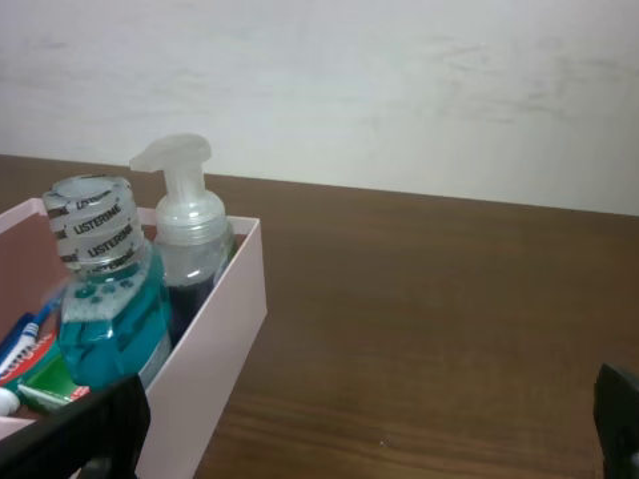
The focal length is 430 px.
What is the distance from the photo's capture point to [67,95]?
653mm

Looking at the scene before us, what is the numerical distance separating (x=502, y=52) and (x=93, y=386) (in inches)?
20.67

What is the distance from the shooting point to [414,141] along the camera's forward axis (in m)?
0.575

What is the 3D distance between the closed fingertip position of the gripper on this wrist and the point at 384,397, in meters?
0.224

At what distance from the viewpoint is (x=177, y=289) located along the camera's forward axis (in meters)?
0.262

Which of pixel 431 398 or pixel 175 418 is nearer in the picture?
pixel 175 418

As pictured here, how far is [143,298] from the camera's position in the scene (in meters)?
0.193

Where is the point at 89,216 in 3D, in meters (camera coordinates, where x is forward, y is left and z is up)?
(0.169, 0.086, 0.009)

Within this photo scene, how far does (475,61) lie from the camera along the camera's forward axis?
50.8 cm

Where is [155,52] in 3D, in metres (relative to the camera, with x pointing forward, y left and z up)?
(0.593, 0.218, 0.250)

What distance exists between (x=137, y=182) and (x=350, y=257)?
34.8cm

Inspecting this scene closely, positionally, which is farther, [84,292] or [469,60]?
[469,60]

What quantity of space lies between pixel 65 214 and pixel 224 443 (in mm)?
176

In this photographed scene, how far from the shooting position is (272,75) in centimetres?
57.3

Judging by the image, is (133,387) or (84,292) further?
(84,292)

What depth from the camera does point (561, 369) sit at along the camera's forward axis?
32.1 centimetres

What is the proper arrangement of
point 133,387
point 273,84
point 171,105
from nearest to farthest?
point 133,387, point 273,84, point 171,105

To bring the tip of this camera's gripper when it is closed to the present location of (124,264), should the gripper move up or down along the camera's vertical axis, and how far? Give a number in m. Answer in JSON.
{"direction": "up", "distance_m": 0.024}

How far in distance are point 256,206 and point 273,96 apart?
0.501ft

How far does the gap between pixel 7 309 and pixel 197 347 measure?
0.691 ft

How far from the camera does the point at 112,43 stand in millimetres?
599

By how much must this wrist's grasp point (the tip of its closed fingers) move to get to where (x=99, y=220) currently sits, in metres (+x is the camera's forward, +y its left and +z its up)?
(0.077, 0.091, 0.042)

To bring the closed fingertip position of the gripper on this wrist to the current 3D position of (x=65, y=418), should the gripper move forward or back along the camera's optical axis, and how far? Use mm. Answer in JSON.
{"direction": "back", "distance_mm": 21}

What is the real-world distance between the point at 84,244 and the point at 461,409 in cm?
25.1

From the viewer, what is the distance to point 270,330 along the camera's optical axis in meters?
0.363

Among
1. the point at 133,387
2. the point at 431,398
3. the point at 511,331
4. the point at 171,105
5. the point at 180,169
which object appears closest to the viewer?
the point at 133,387

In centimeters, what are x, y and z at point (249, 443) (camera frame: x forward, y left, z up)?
(27.3, 4.3, -12.8)
